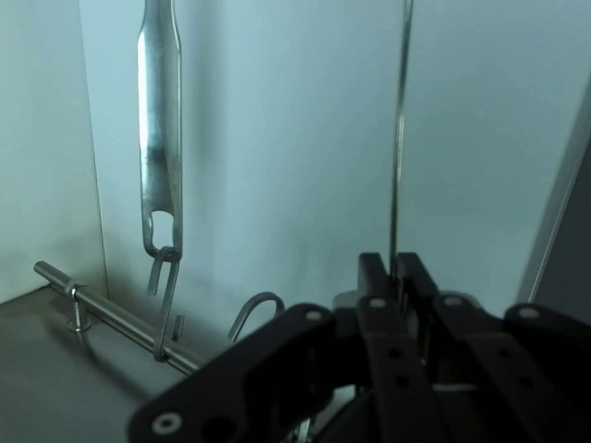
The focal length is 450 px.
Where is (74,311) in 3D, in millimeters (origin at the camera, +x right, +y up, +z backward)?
(-159, -65, -327)

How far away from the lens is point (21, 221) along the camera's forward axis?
347 millimetres

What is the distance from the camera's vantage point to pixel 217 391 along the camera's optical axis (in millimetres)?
91

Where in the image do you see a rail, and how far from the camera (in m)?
(119, 317), 0.302 m

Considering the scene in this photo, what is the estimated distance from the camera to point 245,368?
3.88 inches

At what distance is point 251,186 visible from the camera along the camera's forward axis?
0.926ft

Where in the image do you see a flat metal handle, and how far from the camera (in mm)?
(159,123), 214 mm

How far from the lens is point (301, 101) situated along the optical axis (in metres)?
0.24

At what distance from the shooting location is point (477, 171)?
19.9 centimetres

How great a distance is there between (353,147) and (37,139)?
0.25 metres

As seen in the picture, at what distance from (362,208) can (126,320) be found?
175mm

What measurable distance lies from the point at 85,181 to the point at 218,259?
0.491ft

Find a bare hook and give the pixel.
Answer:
(258,301)

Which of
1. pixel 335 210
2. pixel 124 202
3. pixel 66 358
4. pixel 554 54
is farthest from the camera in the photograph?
pixel 124 202

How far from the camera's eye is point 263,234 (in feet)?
0.94

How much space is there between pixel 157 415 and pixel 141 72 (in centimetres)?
16.7

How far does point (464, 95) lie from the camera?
19.6cm

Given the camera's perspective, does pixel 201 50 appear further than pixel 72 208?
No

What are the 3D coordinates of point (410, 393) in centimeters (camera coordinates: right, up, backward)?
(2.1, -3.2, -8.3)

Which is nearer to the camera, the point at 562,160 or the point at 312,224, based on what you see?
the point at 562,160
